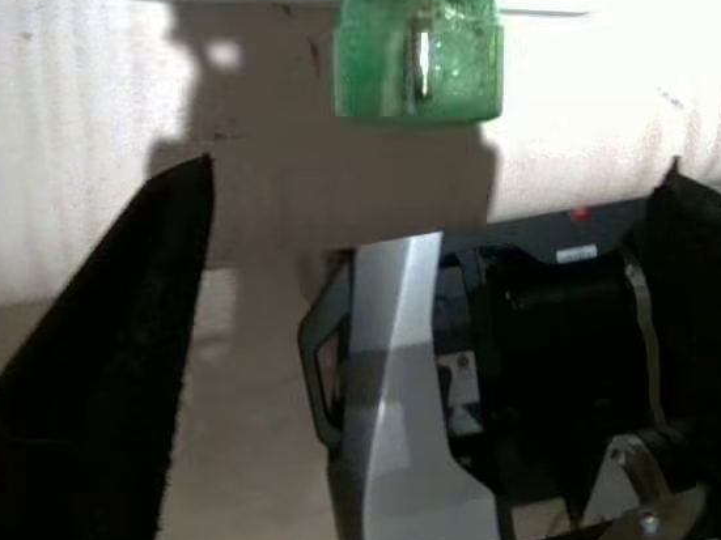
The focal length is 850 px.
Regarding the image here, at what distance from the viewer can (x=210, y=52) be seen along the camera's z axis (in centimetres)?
29.4

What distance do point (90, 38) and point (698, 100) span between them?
0.735ft

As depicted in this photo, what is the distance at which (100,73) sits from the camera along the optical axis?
29.4 centimetres

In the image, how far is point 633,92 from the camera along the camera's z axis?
0.313 m

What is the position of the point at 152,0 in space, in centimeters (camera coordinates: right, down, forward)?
(-7.1, -9.2, 28.6)

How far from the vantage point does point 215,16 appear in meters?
0.289

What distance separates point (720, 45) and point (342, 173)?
149mm

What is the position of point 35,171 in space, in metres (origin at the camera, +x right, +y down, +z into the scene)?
(-0.117, -0.036, 0.305)

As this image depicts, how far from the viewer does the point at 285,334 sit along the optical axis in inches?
46.91

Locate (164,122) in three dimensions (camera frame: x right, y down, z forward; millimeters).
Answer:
(-70, -53, 302)

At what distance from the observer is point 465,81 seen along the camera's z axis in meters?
0.204

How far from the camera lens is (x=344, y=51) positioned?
0.213m

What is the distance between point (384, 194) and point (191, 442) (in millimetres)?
1007

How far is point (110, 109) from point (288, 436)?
1.030 meters

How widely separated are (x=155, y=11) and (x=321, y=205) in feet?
0.301

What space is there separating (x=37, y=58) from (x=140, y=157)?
0.160 ft

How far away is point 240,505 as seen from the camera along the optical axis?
1329 mm

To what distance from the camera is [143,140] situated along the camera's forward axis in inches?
11.97
